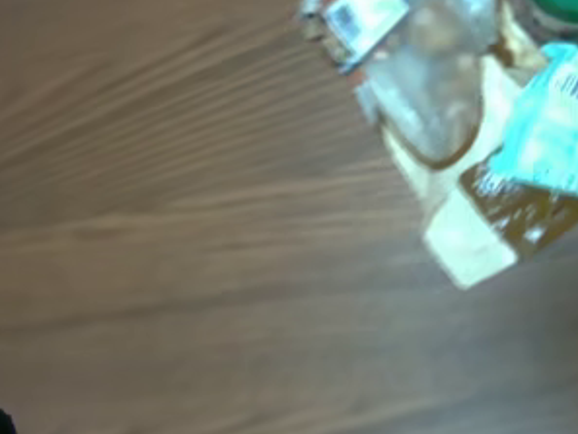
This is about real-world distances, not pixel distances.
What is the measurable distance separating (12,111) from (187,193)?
0.578 feet

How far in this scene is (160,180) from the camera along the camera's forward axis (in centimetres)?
48.9

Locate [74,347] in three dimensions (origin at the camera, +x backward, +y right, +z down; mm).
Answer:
(-518, -168, 103)

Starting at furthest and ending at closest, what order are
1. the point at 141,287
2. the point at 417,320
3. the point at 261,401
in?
the point at 141,287 → the point at 261,401 → the point at 417,320

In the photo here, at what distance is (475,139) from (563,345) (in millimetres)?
145

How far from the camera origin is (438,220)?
1.298 ft

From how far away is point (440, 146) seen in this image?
38.3 cm

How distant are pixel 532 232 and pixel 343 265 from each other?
0.430 ft

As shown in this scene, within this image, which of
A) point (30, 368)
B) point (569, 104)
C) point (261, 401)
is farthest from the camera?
point (30, 368)

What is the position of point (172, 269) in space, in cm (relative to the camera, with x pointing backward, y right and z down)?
(-48.6, -8.7, 3.9)

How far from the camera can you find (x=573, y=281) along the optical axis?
1.262 feet

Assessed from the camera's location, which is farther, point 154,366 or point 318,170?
point 154,366

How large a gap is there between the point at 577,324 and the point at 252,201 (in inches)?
9.25

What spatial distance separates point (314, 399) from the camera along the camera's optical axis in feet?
1.465

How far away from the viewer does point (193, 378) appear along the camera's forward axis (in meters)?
0.481

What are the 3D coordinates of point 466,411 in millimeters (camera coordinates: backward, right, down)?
(-409, 117, 128)

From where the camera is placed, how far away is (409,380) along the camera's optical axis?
422 mm

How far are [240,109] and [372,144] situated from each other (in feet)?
0.338

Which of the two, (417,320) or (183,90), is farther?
(183,90)

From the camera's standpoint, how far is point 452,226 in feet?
1.281

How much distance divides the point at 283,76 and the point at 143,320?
0.699 ft

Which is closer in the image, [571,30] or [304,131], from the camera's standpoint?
[571,30]

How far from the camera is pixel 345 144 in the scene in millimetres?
437
